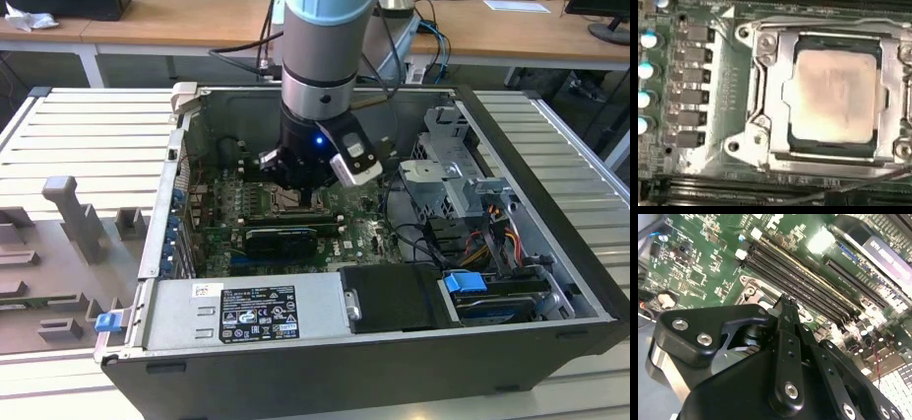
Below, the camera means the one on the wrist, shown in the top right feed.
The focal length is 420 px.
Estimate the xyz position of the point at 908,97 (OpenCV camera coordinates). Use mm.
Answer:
(64, -3, 198)

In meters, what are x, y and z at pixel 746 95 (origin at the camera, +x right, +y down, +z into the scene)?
(-0.013, -0.004, 0.211)

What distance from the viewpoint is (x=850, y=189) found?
20.6cm

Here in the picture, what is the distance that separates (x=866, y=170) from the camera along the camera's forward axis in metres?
0.204

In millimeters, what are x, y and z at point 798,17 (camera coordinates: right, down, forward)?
(12, -43, 207)

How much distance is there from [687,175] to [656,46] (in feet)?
0.212

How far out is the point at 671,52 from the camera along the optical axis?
21.5 centimetres

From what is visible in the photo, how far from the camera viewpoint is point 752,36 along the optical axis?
0.689ft

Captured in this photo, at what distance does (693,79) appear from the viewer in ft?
0.688

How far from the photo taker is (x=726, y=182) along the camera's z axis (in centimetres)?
21.2

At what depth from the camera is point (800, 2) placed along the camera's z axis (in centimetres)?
20.7

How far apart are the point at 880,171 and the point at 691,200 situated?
0.091 meters

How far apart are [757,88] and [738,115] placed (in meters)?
0.016

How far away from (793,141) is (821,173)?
2.0 cm

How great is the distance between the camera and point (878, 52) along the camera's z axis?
0.200 metres

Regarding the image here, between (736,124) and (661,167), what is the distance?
1.62 inches

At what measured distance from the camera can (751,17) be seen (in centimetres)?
21.1
